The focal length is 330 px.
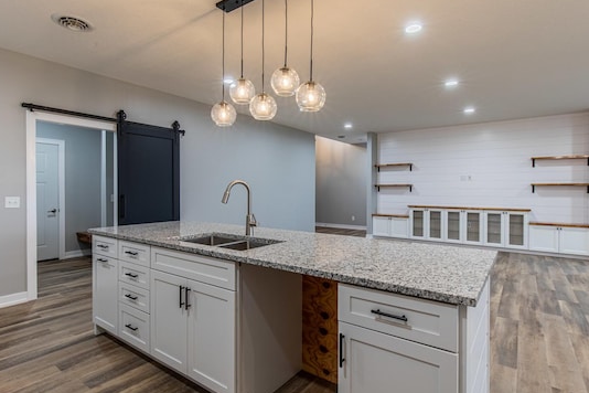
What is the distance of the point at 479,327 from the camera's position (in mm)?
1455

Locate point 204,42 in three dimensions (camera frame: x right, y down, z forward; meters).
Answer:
(-0.88, -1.50, 3.21)

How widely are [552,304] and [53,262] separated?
7025 mm

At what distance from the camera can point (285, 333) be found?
215 centimetres

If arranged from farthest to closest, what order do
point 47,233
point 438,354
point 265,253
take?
1. point 47,233
2. point 265,253
3. point 438,354

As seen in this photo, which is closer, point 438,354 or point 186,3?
point 438,354

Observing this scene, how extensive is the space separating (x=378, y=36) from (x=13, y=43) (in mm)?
3558

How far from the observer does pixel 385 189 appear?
8208 millimetres

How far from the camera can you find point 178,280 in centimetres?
211

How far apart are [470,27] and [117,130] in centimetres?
415

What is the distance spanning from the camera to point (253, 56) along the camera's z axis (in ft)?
11.7

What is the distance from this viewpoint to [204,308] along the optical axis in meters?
1.97

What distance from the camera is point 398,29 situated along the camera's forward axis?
2.92 m

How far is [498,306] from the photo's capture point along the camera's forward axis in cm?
360

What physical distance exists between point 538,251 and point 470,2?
216 inches

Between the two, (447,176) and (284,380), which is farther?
(447,176)

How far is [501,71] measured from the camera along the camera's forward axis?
12.9ft

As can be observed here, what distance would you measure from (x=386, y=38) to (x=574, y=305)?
346 cm

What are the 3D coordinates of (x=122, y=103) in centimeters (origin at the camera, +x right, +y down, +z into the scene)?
(-230, -125, 442)

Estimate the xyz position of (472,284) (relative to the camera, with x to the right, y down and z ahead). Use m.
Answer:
(0.68, 0.34, 1.29)

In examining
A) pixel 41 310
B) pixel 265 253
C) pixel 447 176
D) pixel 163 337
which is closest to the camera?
pixel 265 253

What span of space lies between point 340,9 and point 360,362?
8.14 feet
